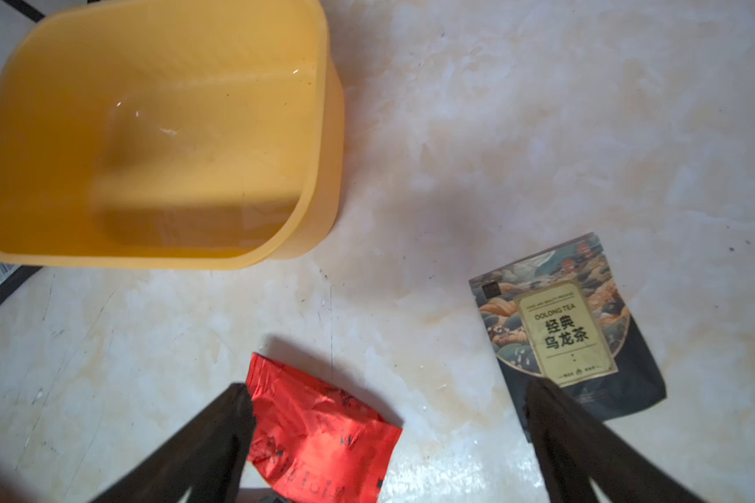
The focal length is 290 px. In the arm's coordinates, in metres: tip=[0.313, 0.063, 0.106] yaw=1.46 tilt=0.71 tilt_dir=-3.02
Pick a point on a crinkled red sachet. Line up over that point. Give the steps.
Crinkled red sachet: at (325, 442)
Spot straight below the gripper: (417, 359)
Gap right in the image ≈ -0.055 m
Gap up in the image ≈ -0.045 m
Image right, in the arm's axes = (cos(yaw), sin(yaw)) = (cos(1.46), sin(1.46)) = (0.111, 0.994)
Image up, in the arm's axes = (-sin(yaw), cos(yaw)) = (-0.994, 0.111)
Move = gap right · image right + gap up · image up = -0.055 · (0.111, 0.994) + (-0.045) · (-0.994, 0.111) = (0.039, -0.060) m
Target = tip + move = (0.313, 0.063) + (0.039, -0.060) = (0.352, 0.003) m
Length of the move = √(0.039² + (-0.060)²) = 0.072 m
Lined up already (within 0.02 m)? 0.072 ≥ 0.02, so no
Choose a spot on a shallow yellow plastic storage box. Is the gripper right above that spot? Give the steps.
Shallow yellow plastic storage box: at (162, 147)
Spot straight below the gripper: (417, 359)
Gap right in the image ≈ -0.217 m
Gap up in the image ≈ 0.155 m
Image right, in the arm's axes = (cos(yaw), sin(yaw)) = (cos(1.46), sin(1.46)) = (0.111, 0.994)
Image up, in the arm's axes = (-sin(yaw), cos(yaw)) = (-0.994, 0.111)
Move = gap right · image right + gap up · image up = -0.217 · (0.111, 0.994) + 0.155 · (-0.994, 0.111) = (-0.178, -0.198) m
Target = tip + move = (0.313, 0.063) + (-0.178, -0.198) = (0.135, -0.135) m
Length of the move = √((-0.178)² + (-0.198)²) = 0.266 m
Lined up (within 0.02 m)? 0.266 ≥ 0.02, so no
